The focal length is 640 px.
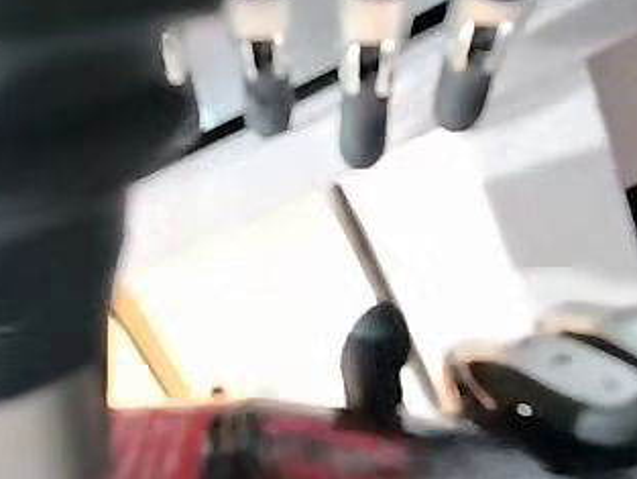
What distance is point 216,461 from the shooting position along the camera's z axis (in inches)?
3.78

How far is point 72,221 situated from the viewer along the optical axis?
0.06 m

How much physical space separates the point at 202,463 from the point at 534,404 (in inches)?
2.17

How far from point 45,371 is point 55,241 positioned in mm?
14

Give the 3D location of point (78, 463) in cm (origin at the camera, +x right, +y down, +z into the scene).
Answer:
(-2.8, 2.6, 7.0)

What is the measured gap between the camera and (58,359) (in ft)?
0.21

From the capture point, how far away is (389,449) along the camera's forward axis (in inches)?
4.02

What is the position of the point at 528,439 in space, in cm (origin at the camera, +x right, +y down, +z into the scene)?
(3.3, 3.2, 10.1)

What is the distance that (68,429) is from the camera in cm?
6.8

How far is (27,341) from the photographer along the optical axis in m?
0.06

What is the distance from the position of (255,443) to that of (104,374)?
38 mm

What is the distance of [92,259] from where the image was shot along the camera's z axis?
0.06 metres

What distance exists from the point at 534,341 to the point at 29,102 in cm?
9.9

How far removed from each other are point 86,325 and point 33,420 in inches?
0.48

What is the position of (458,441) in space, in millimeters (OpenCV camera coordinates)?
(23, 33, 103)

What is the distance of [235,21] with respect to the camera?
0.565ft

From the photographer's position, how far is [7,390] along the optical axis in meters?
0.06

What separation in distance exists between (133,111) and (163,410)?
2.38 inches
